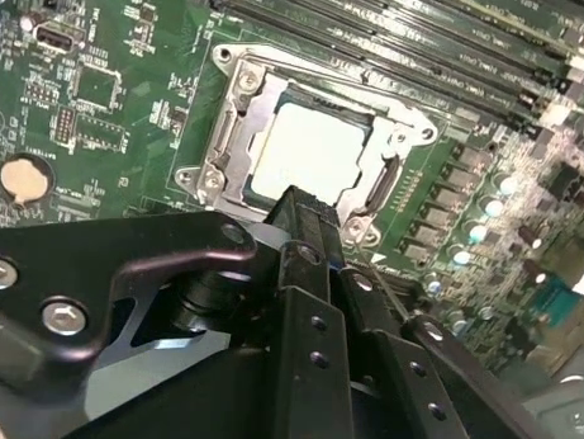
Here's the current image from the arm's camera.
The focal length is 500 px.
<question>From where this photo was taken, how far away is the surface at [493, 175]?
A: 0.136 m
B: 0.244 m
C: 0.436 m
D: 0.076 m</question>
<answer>B: 0.244 m</answer>
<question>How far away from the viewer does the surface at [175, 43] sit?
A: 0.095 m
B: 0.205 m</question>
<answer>B: 0.205 m</answer>
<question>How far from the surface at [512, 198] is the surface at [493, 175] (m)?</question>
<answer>0.018 m</answer>
